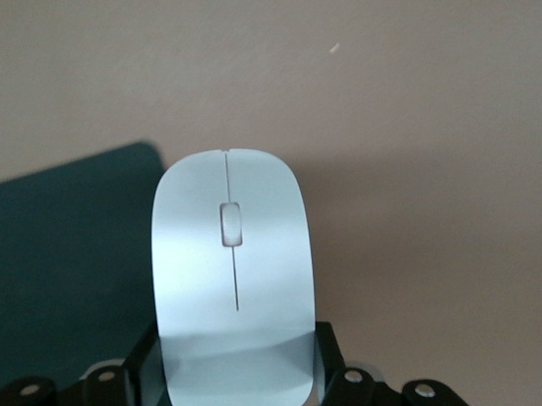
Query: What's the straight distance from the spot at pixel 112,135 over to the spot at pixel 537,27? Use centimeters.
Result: about 27.9 cm
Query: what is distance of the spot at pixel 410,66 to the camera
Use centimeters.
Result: about 24.1 cm
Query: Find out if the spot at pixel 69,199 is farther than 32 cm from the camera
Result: no
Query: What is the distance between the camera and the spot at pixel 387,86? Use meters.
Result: about 0.243 m
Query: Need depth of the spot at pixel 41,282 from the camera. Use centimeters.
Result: about 25.0 cm
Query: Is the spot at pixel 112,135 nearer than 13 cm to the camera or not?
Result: no
